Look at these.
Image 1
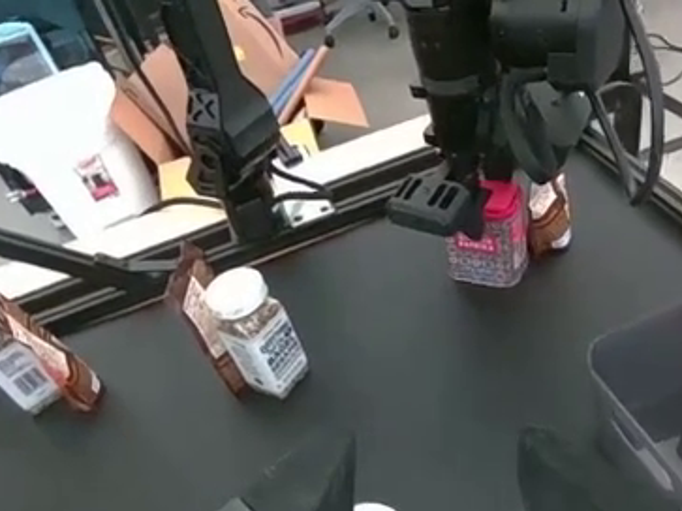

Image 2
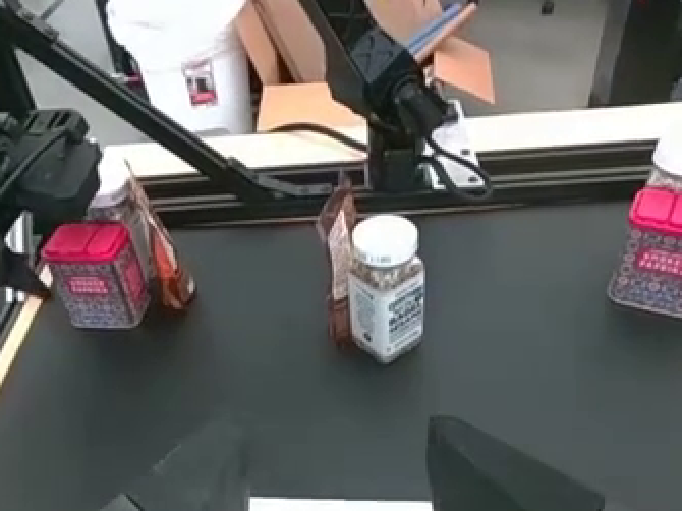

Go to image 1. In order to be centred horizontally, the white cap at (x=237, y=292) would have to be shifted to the right.
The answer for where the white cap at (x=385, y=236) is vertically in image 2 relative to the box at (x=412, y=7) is down.
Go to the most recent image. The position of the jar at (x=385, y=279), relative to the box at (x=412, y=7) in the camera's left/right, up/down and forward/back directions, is 0.39 m left, 1.10 m down and 1.87 m back.
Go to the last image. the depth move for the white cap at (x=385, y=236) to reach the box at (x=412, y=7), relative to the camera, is farther
